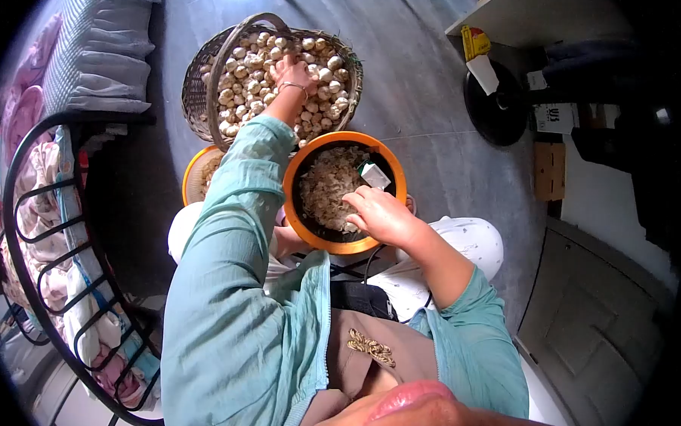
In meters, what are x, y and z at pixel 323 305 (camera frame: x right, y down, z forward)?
(-0.018, 0.100, 0.238)

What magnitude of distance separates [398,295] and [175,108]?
36.94 inches

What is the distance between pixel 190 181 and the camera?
0.604 metres

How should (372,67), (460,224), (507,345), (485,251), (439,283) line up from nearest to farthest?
(507,345) < (439,283) < (485,251) < (460,224) < (372,67)

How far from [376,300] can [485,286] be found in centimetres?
20.3

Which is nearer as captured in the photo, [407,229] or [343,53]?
[407,229]

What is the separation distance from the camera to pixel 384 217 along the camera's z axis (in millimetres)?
354

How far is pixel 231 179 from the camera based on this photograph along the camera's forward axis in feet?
0.836

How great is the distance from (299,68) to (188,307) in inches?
20.79

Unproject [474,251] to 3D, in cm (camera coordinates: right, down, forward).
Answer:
(24.4, 6.7, 36.7)

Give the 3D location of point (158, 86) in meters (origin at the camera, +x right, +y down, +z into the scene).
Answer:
(-0.694, -0.499, 0.587)

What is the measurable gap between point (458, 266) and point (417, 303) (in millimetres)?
131

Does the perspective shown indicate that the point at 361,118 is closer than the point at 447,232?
No

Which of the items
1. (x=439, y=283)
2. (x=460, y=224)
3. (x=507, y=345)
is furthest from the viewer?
(x=460, y=224)

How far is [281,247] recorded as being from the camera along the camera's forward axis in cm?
55.7

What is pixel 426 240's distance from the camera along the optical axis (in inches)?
13.03

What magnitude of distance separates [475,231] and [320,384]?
0.377 m

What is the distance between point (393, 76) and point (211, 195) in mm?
676

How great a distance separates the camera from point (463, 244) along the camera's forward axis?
14.94 inches

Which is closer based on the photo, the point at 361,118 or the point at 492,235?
the point at 492,235

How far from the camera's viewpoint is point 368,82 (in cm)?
65.9

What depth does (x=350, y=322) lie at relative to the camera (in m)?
0.263

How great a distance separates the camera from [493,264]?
0.359 metres
